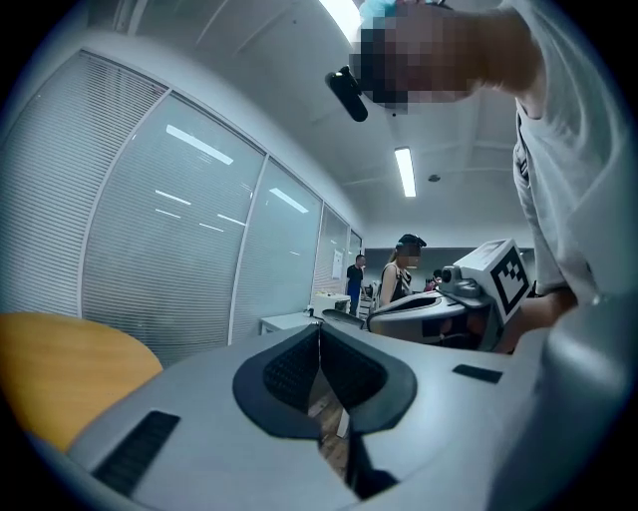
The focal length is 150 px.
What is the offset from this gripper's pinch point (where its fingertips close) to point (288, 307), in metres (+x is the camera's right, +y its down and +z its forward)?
(-0.367, 0.580, 1.575)

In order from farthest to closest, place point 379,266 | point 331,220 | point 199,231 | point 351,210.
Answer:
point 379,266, point 351,210, point 331,220, point 199,231

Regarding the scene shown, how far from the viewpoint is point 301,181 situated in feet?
5.88

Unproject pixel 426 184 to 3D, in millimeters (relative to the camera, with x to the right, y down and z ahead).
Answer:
(2645, -1727, 3082)

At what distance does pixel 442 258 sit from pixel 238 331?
4.80m

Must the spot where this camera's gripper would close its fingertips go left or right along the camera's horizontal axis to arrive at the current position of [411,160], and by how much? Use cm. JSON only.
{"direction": "right", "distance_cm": 123.5}

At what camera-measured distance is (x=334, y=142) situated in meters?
2.36

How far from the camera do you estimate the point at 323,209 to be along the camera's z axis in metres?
2.27

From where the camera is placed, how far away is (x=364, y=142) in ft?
7.49

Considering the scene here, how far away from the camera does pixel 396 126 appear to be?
6.341 feet

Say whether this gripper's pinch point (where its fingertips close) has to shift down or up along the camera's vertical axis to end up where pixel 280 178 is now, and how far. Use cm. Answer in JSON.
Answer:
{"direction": "up", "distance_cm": 89.1}

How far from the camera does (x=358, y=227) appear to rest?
361.0 centimetres

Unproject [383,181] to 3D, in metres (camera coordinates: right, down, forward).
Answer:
(1.478, -1.680, 3.136)

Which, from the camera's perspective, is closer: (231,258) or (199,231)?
(199,231)

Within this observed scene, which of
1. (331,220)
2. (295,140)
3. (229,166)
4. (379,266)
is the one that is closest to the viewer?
(229,166)

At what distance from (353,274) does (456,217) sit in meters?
2.99

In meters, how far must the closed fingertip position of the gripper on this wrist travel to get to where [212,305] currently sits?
1.27

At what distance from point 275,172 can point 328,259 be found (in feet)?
4.90

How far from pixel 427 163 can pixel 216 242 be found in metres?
3.84

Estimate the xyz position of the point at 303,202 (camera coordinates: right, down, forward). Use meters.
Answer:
(-0.202, -0.665, 1.873)

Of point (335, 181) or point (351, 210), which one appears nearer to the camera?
point (335, 181)

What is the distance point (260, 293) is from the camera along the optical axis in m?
1.38

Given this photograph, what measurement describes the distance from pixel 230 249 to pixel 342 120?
8.156 ft

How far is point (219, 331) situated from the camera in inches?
40.59

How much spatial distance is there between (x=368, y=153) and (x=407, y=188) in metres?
1.01

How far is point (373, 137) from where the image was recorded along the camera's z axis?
84.28 inches

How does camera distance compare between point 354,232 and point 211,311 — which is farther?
point 354,232
